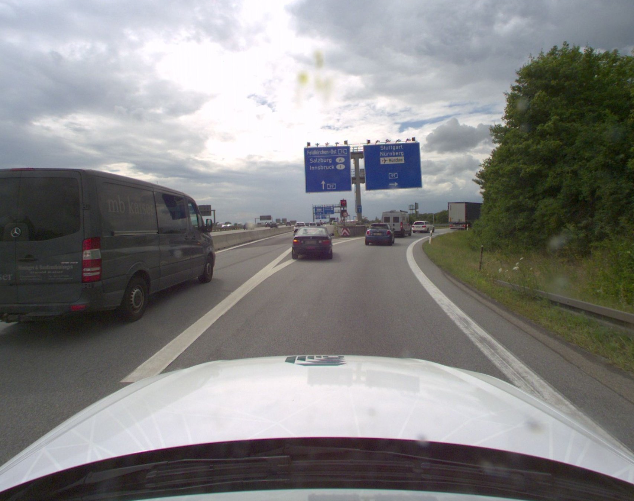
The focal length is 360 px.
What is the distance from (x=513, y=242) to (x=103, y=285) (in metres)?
17.3

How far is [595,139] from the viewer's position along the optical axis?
12.7 meters

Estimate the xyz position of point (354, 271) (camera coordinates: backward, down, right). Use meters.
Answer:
(-11.23, 0.60, 1.16)

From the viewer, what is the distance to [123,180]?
18.3ft

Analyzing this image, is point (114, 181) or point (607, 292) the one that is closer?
point (114, 181)

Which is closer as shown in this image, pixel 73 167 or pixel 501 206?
pixel 73 167

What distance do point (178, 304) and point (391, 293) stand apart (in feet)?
14.0

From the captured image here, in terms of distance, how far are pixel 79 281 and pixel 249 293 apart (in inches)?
152

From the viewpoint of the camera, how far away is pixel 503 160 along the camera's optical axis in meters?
17.2

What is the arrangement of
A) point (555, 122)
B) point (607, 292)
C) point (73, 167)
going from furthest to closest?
point (555, 122) → point (607, 292) → point (73, 167)

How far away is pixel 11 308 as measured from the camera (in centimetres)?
366

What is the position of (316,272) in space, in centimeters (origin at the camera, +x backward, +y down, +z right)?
(-1081, 64, -2)

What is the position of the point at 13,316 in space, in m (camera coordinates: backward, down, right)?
(-3.61, 0.64, -3.02)

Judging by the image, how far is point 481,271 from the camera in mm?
9045

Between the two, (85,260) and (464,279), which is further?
(464,279)

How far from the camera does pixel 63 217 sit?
4.14 meters

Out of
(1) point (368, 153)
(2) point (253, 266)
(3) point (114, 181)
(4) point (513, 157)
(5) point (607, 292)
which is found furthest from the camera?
(1) point (368, 153)

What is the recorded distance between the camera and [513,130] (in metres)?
15.5

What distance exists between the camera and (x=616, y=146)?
1213 cm

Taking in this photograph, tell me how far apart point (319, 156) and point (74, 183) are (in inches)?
1622

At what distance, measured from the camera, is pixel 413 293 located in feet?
25.1

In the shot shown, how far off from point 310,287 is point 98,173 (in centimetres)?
504

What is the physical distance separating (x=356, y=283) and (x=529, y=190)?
11126 mm
